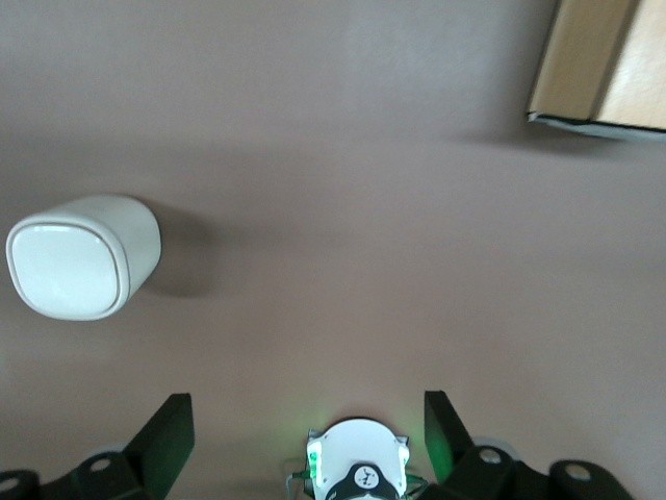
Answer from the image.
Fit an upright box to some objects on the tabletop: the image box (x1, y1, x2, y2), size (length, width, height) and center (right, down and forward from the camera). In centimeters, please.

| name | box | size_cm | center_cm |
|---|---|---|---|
| white plastic container | [6, 195, 161, 320] | [13.2, 12.8, 13.6] | [-30.7, -0.3, 52.4] |

